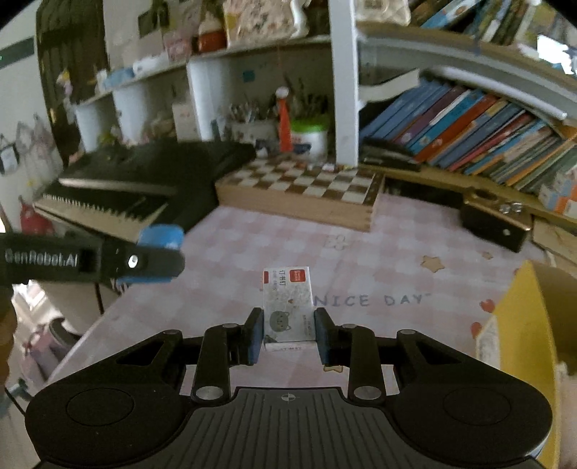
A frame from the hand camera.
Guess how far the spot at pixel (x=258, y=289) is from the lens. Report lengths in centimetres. 32.5 cm
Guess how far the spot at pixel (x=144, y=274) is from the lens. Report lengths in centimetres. 12.9 cm
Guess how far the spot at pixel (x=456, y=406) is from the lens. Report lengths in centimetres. 4.4 cm
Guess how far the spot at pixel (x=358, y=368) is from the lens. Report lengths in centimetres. 6.8 cm
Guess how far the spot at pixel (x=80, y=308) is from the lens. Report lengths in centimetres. 116.9 cm
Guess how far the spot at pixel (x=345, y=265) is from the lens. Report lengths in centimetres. 34.6 cm
